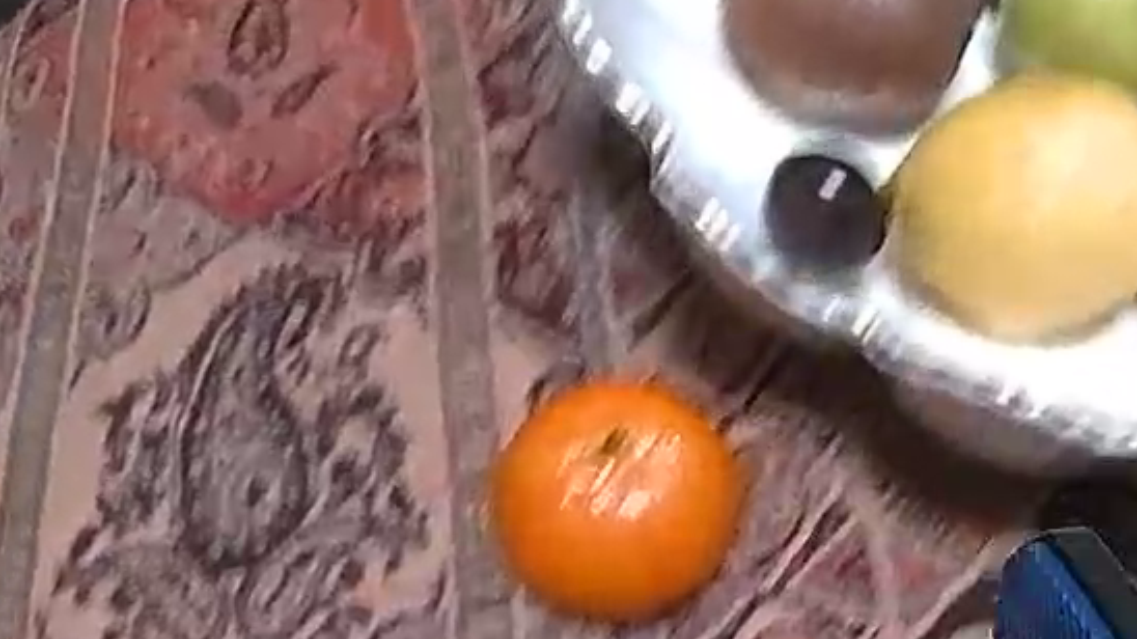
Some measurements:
width check, the orange located at (617, 488) vs 2.9 cm: is it wider

Yes

